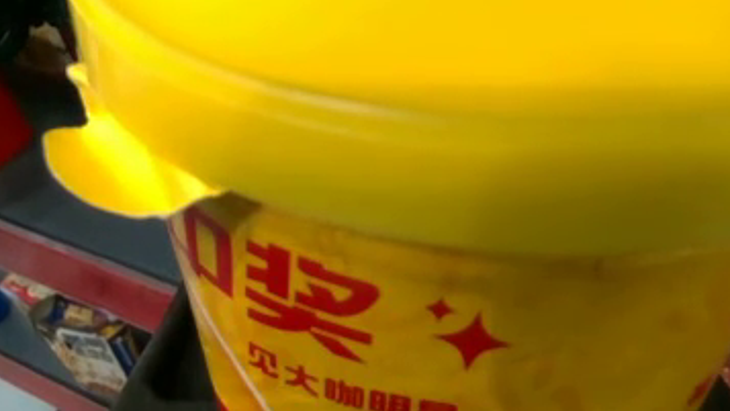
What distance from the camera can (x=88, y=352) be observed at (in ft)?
2.602

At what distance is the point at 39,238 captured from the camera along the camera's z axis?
542mm

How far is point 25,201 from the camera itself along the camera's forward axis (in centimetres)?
57.4

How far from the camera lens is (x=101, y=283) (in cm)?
52.1

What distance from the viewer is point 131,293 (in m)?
0.506

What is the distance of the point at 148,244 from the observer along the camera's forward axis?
0.519 metres

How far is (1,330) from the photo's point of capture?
958 millimetres

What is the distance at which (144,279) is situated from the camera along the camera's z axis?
1.632ft

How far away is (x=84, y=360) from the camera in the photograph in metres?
0.810
